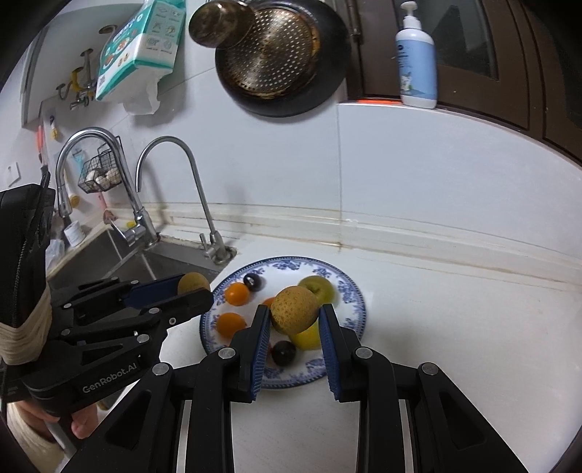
The blue-patterned white plate seen at (x=349, y=287) sits deeper in the scene than the yellow-brown pear seen at (x=294, y=314), by 20 cm.
Pixel (x=313, y=306) sits deeper in the scene than pixel (x=358, y=349), by 3 cm.
Pixel (x=230, y=193) sits deeper in the scene than the green apple seen at (x=320, y=287), by 19 cm.
Pixel (x=377, y=102) sits deeper in the scene than pixel (x=363, y=355), by 19 cm.
Pixel (x=326, y=327) appears at a camera distance of 11 cm.
Measured from the camera, pixel (x=300, y=243) is 43 cm away.
The straight-line distance between the green apple seen at (x=320, y=287) and the blue-patterned white plate seen at (x=349, y=287) is 6 cm.
